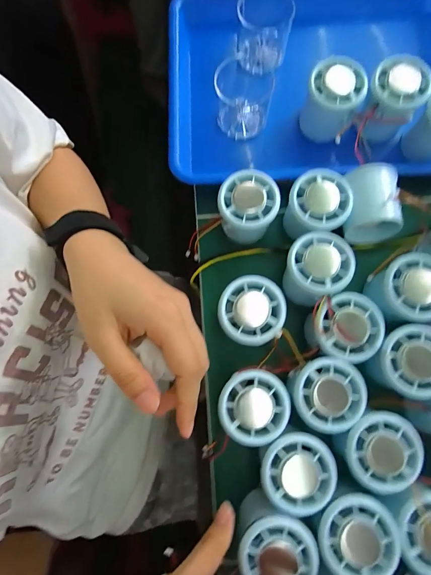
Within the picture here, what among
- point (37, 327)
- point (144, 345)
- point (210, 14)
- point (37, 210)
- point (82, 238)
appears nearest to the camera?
point (144, 345)

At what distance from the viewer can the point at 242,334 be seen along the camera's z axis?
0.266 metres

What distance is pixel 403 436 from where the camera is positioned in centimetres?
25.0

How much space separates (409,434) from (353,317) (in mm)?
100

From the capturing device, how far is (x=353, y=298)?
0.272 metres

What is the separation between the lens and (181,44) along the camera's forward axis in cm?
36.9

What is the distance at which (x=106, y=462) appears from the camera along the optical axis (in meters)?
0.387

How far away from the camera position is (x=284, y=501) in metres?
0.244

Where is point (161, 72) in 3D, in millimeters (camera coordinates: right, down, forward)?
(-189, -749, 1098)

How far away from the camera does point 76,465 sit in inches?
13.74

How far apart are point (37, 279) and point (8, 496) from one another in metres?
0.174

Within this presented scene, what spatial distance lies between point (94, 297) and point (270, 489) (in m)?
0.198

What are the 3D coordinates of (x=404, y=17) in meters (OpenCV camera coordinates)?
(0.228, -0.326, 0.381)

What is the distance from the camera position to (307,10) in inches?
15.00

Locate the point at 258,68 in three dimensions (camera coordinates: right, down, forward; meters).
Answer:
(0.050, -0.254, 0.365)

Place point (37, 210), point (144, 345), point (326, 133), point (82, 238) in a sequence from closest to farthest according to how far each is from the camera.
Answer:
1. point (144, 345)
2. point (82, 238)
3. point (37, 210)
4. point (326, 133)

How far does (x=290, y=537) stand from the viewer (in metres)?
0.236

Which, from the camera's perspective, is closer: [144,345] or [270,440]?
[144,345]

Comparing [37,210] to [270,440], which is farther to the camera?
[37,210]

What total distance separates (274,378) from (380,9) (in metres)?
0.453

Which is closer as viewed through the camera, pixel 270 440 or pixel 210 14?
pixel 270 440

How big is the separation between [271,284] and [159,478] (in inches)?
13.08

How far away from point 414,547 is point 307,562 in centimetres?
8.2
